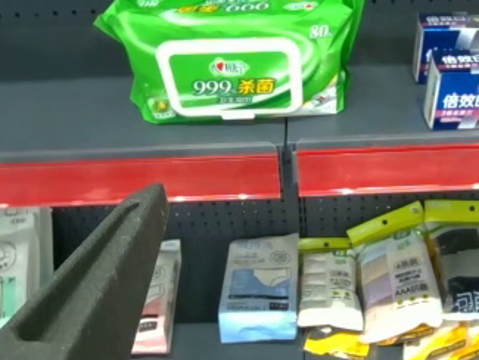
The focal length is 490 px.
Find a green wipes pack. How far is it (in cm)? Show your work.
Pixel: (238, 49)
Endpoints: (129, 58), (351, 45)
Size in the image = √((351 - 129)² + (58 - 45)²) = 222 px
True size ≈ 18.4 cm
Depth = focal length × true size / size in the image = 490 × 18.4 / 222 = 40.6 cm
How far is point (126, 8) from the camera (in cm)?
39.6
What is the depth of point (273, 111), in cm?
43.5
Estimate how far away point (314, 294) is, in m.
0.780
